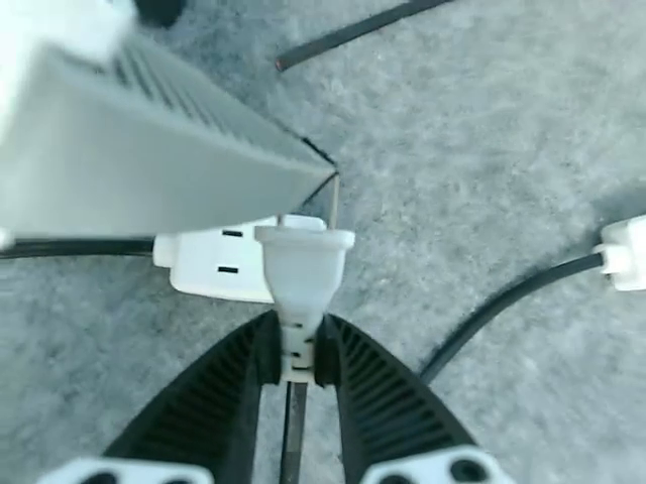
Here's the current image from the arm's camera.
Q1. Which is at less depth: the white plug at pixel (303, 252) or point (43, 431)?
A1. white plug at pixel (303, 252)

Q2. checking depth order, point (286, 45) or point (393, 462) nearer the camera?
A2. point (393, 462)

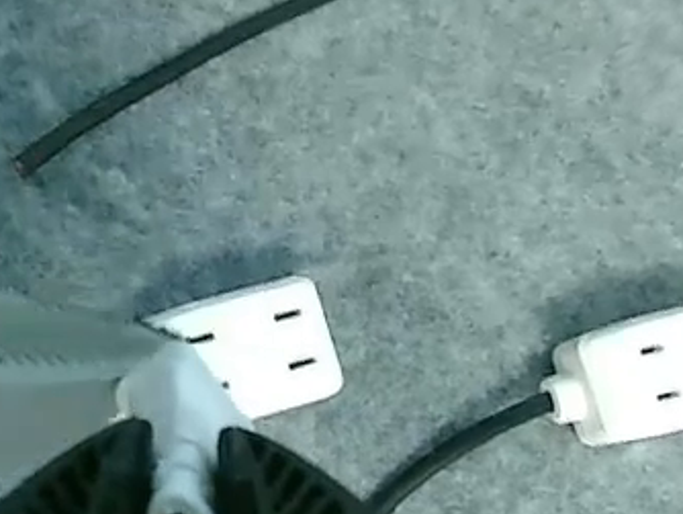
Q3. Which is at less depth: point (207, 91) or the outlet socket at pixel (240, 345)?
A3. outlet socket at pixel (240, 345)

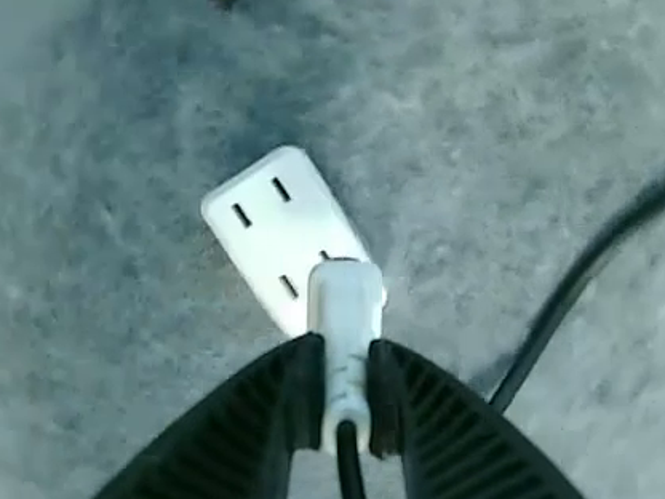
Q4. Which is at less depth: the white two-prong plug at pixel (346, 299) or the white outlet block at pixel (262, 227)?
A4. white two-prong plug

